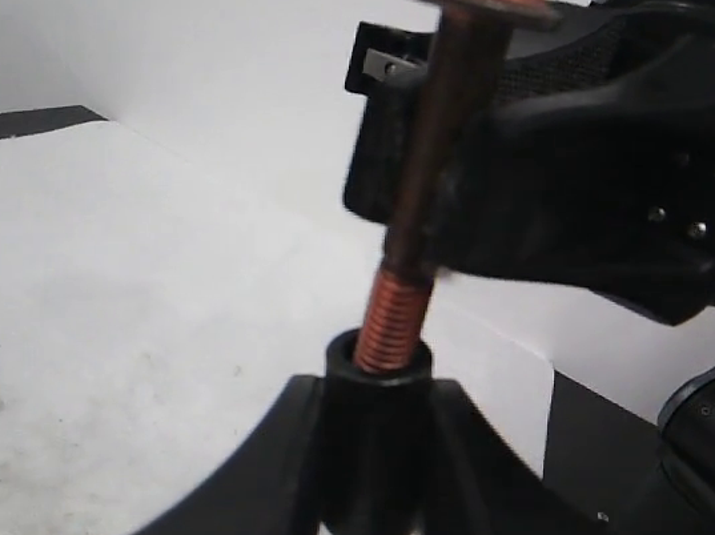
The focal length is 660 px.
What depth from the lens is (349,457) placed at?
4.17 inches

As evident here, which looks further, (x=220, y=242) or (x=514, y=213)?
(x=220, y=242)

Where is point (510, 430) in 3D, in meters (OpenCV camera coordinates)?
(0.135, 0.144, 0.585)

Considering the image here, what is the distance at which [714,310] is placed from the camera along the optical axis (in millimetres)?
668

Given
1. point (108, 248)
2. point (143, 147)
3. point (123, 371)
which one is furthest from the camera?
point (143, 147)

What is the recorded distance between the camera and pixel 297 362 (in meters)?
0.540

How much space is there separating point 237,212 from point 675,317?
644 mm

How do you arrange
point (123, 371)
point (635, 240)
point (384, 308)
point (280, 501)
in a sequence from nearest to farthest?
1. point (280, 501)
2. point (384, 308)
3. point (635, 240)
4. point (123, 371)

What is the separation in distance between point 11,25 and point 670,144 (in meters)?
0.890

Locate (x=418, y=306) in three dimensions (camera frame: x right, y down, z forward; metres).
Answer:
(0.009, 0.006, 0.099)

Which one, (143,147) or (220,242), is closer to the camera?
(220,242)

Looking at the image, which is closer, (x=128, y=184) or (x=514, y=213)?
(x=514, y=213)

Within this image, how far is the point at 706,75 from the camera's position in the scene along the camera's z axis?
0.364 ft

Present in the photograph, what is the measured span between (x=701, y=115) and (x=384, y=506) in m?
0.085

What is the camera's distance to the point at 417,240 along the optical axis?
0.310 feet

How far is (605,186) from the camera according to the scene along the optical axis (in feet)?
0.371

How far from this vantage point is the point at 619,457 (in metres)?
0.629

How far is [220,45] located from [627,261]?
2.294 feet

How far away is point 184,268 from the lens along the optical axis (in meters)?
0.594

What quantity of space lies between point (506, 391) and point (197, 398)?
316mm

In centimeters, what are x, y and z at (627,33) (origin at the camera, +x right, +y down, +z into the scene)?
(6.0, -5.2, 14.5)

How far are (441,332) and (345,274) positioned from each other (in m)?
0.121

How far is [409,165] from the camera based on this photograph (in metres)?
0.093
